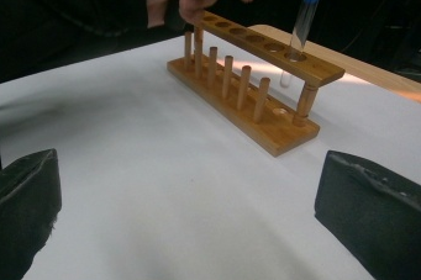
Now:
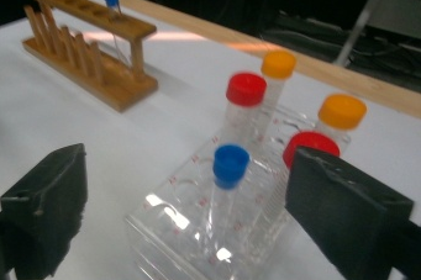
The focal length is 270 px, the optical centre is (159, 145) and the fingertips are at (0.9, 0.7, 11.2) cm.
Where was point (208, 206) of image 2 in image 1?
out of view
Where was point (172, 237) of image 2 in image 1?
out of view
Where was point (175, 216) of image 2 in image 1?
out of view
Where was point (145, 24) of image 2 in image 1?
[333, 66]
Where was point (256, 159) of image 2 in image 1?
out of view
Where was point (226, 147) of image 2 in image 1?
out of view
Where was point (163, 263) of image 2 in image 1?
out of view
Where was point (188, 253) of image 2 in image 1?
out of view
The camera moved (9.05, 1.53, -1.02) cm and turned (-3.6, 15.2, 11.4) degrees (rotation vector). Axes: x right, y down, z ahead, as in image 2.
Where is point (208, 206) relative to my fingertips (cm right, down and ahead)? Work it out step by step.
In image 1: out of view, so can't triangulate
Depth ≈ 16.2 cm
Right of the camera = (x - centre x) * depth / focal length = (208 - 159) * 16.2 / 270 = 2.9 cm
Down from the camera = (y - centre y) * depth / focal length = (206 - 145) * 16.2 / 270 = 3.7 cm
Offset = (right, down, depth) - fingertips = (2.9, 3.7, 16.2) - (0.9, 0.7, 11.2) = (2.0, 3.0, 5.0) cm
Would closing now pinch that exact spot? no
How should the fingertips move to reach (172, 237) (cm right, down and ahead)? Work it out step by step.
In image 1: out of view, so can't triangulate
Depth ≈ 14.7 cm
Right of the camera = (x - centre x) * depth / focal length = (172 - 159) * 14.7 / 270 = 0.7 cm
Down from the camera = (y - centre y) * depth / focal length = (237 - 145) * 14.7 / 270 = 5.0 cm
Offset = (right, down, depth) - fingertips = (0.7, 5.0, 14.7) - (0.9, 0.7, 11.2) = (-0.2, 4.3, 3.5) cm
Would closing now pinch that exact spot? no
